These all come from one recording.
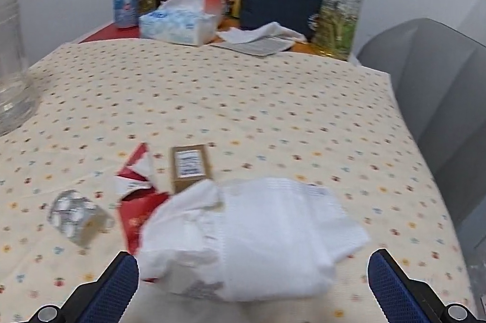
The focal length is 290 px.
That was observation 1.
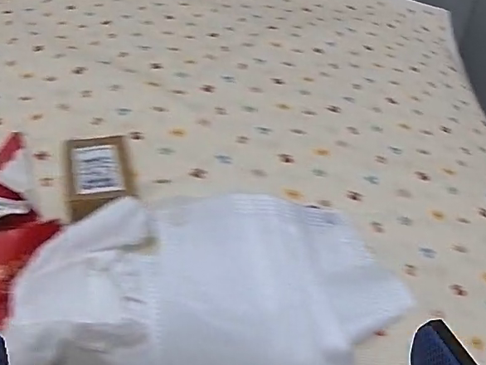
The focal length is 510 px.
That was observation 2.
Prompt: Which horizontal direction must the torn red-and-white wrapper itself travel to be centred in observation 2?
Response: Right

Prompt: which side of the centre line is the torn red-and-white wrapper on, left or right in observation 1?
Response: Left

